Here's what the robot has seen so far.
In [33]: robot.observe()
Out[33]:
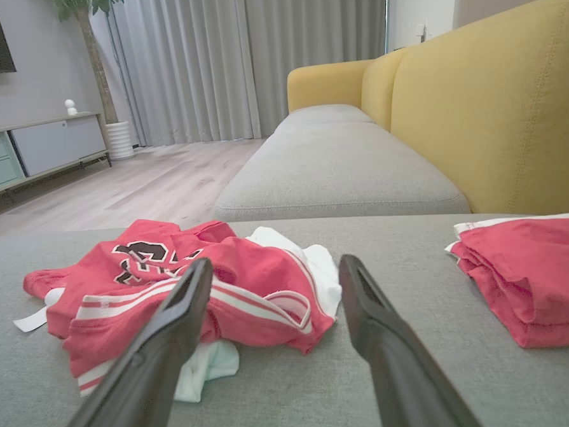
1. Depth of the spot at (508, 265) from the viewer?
25.7 cm.
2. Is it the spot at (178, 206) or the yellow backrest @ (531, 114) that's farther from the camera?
The spot at (178, 206).
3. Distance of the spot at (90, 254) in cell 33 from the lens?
28.8 cm.
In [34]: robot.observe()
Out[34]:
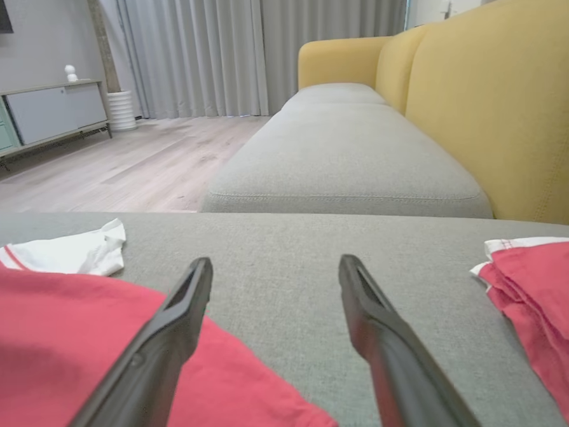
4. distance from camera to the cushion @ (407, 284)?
25.7 cm.
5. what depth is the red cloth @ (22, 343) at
16.4 cm.
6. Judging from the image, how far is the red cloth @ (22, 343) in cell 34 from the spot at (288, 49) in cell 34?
364.1 cm.
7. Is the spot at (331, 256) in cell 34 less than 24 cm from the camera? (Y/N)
N.
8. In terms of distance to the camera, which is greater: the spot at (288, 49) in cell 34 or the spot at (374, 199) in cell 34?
The spot at (288, 49) in cell 34.
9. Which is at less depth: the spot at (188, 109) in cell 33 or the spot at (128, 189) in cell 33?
The spot at (128, 189) in cell 33.
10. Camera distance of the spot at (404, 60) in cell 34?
152.4 cm.
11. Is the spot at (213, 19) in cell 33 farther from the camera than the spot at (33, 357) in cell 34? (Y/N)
Y.
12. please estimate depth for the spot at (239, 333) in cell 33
20.8 cm.
